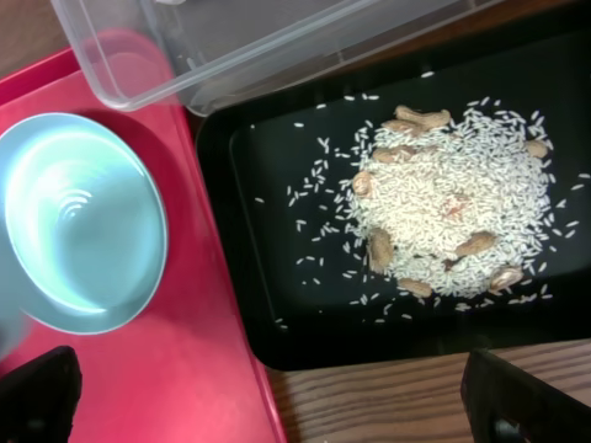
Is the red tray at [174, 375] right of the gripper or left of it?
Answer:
Left
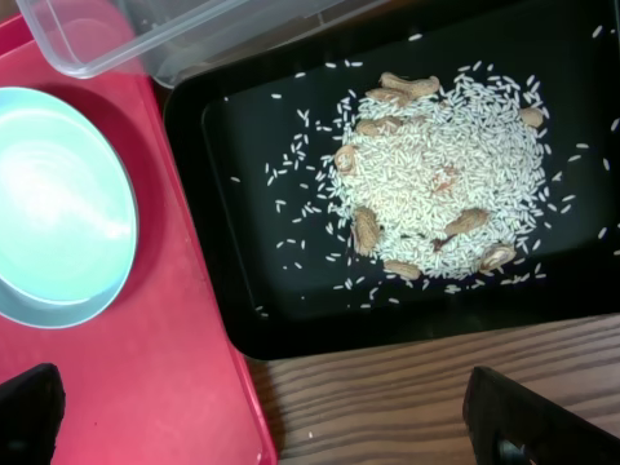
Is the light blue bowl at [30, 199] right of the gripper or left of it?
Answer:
Left
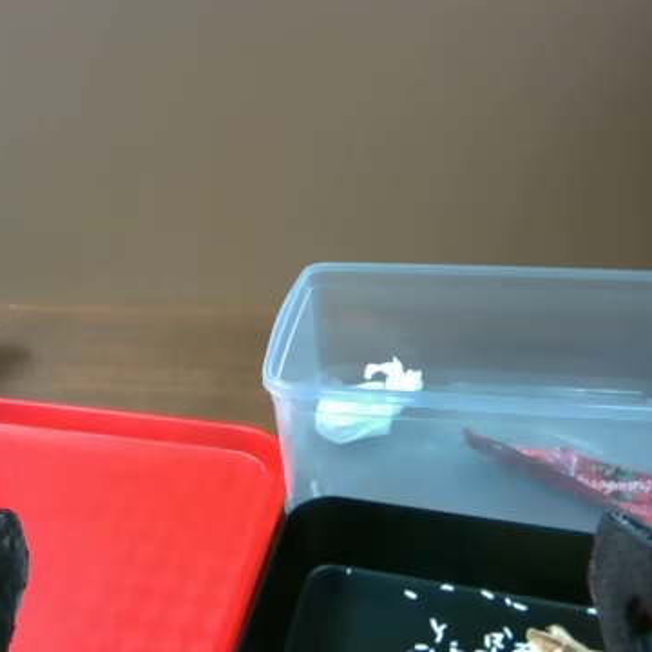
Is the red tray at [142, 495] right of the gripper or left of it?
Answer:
Left
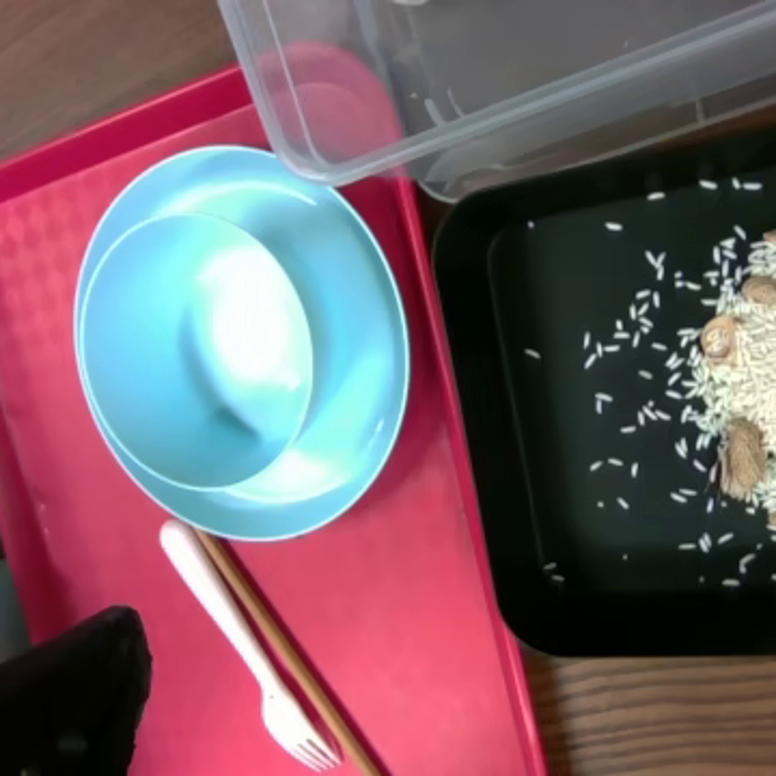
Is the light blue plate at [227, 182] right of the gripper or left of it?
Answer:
Left
